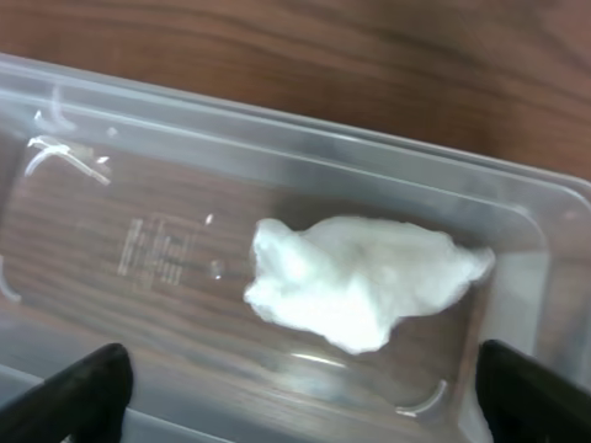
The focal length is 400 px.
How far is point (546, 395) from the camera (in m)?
0.069
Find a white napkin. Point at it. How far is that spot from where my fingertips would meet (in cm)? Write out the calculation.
Where the fingertips would meet: pixel (299, 363), depth: about 9.5 cm
White napkin: pixel (358, 272), depth: about 19.1 cm
Forward = object depth - fingertip depth = 19.1 - 9.5 = 9.6 cm
Right of the fingertips: about 2.7 cm
Down from the fingertips: about -1.0 cm
Straight-line distance = sqrt(forward^2 + right^2 + down^2) = sqrt(9.6^2 + 2.7^2 + (-1.0)^2) = 10.0 cm
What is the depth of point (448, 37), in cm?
24.6
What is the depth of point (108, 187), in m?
0.252
